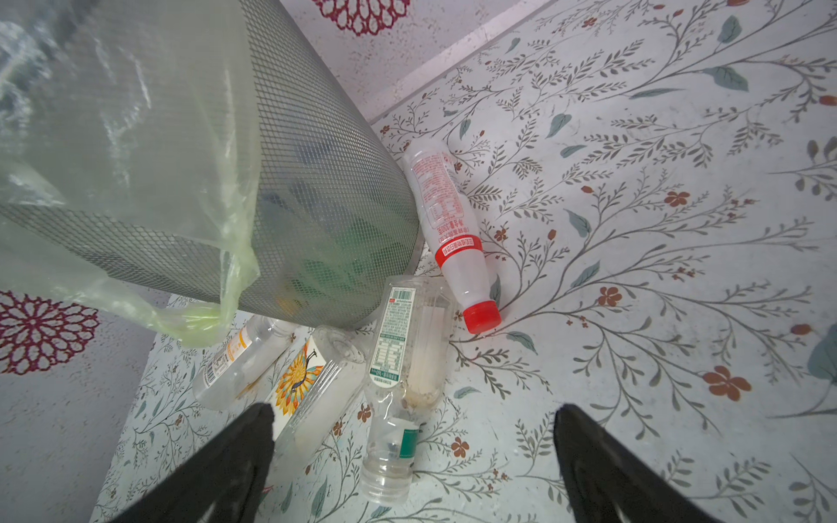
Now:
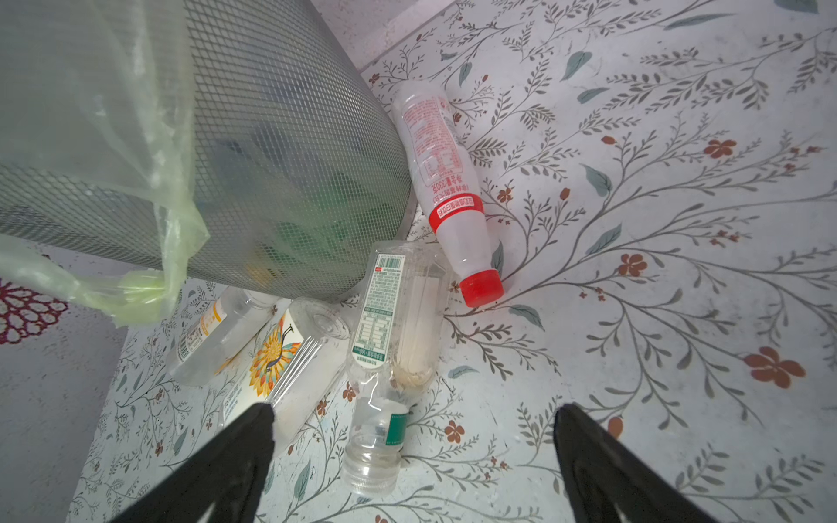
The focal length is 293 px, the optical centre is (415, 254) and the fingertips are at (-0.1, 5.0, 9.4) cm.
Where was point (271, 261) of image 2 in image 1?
[299, 294]
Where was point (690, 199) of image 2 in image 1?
[655, 241]
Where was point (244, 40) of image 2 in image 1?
[283, 117]
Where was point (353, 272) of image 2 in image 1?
[368, 303]
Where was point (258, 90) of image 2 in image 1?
[299, 158]
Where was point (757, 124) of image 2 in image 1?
[705, 180]
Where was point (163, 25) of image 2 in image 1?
[244, 124]
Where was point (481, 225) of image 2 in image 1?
[481, 262]
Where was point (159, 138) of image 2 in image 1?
[235, 203]
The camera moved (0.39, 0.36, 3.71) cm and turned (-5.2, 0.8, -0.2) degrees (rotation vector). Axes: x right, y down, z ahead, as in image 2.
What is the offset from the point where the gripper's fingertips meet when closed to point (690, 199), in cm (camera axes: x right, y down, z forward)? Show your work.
Match in image 1: (655, 241)
Lens distortion: small
Corrected for the turn = (655, 241) rotated by (5.2, -0.8, 0.2) degrees = (650, 215)
Shift in x = 650 - 690 = -40 px
Pixels from centre = 650 - 415 = 235 px
Depth = (focal length × move right - pixels from centre × move ahead) / shift = (293 × 0.39 - 235 × 3.71) / (-40) = (114.27 - 871.85) / (-40) = -757.58 / (-40) = 18.9 cm
Right of the camera ≈ 17.8 cm
Down from the camera ≈ -3.3 cm
Offset = (right, down, depth) - fingertips = (17.8, -3.3, 18.9) - (-0.1, 5.0, 9.4) = (17.9, -8.3, 9.5) cm
Is that point where the fingertips would close? no
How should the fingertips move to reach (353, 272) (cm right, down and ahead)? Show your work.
Match in image 1: (368, 303)
Lens distortion: small
Corrected for the turn = (368, 303) rotated by (5.2, -0.8, 0.2) degrees = (364, 276)
Shift in x = 364 - 353 = 11 px
Pixels from centre = 364 - 415 = -51 px
Depth = (focal length × move right - pixels from centre × move ahead) / shift = (293 × 0.39 - (-51) × 3.71) / 11 = (114.27 - (-189.21)) / 11 = 303.48 / 11 = 27.6 cm
Right of the camera = (x - centre x) × depth / focal length = (353 - 415) × 27.6 / 293 = -5.8 cm
Down from the camera = (y - centre y) × depth / focal length = (272 - 254) × 27.6 / 293 = 1.7 cm
Offset = (right, down, depth) - fingertips = (-5.8, 1.7, 27.6) - (-0.1, 5.0, 9.4) = (-5.7, -3.3, 18.2) cm
Is that point where the fingertips would close? no
